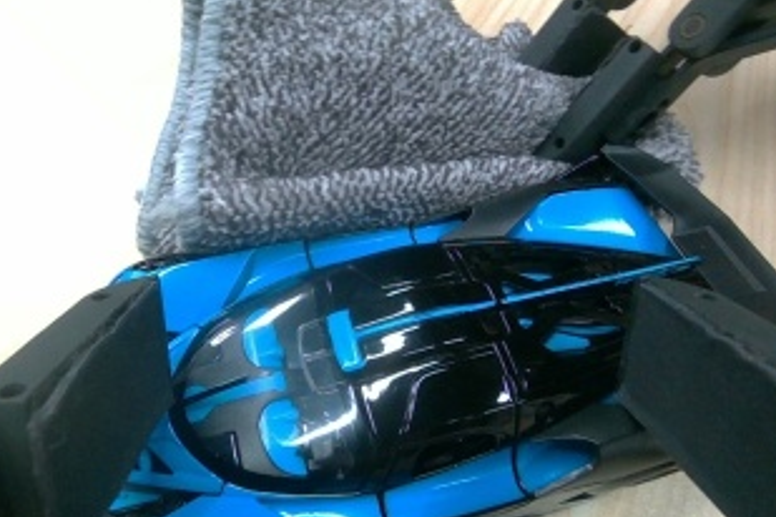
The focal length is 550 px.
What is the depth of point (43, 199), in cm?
15.5
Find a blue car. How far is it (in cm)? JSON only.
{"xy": [395, 417], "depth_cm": 9.2}
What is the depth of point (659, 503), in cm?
11.5
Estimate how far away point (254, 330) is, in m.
0.107
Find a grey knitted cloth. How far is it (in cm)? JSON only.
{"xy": [362, 116], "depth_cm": 12.1}
